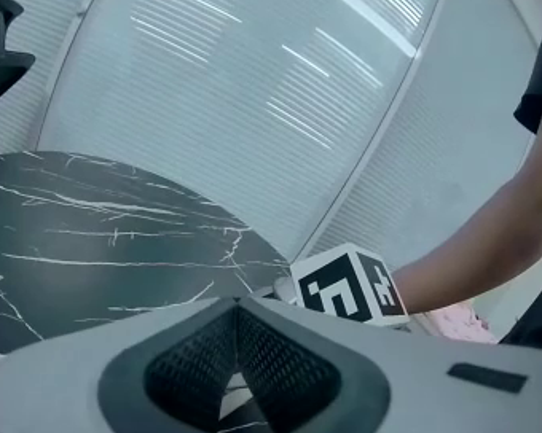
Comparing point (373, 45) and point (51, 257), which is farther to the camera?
point (373, 45)

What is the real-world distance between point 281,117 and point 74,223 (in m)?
0.660

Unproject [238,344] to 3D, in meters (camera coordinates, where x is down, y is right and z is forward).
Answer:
(0.059, -0.013, 0.105)

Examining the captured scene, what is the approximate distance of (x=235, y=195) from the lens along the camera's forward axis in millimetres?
825

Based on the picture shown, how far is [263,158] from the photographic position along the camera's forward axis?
0.795 meters

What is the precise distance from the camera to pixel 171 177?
748mm

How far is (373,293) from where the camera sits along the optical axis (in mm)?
165

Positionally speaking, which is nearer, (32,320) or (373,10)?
(32,320)

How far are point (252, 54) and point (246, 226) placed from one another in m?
0.552

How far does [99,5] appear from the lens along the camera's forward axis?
1.501 feet

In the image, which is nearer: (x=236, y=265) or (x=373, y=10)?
(x=236, y=265)

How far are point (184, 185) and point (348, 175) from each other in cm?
60.0

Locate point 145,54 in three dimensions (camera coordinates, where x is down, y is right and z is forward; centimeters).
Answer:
(-49.3, -37.4, 57.1)

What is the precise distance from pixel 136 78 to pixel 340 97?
0.684m

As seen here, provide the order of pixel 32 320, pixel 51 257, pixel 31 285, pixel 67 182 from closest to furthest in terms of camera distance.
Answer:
pixel 32 320
pixel 31 285
pixel 51 257
pixel 67 182

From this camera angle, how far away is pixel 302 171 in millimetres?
845

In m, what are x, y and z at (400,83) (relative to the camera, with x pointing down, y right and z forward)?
(-0.484, 0.511, 0.793)

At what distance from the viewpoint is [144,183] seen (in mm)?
603

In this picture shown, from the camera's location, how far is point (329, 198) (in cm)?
91.6

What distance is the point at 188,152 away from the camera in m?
0.728

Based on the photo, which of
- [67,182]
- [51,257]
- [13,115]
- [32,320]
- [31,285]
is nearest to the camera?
[32,320]

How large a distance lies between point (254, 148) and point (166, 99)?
328 millimetres

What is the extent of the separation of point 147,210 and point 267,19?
0.679m
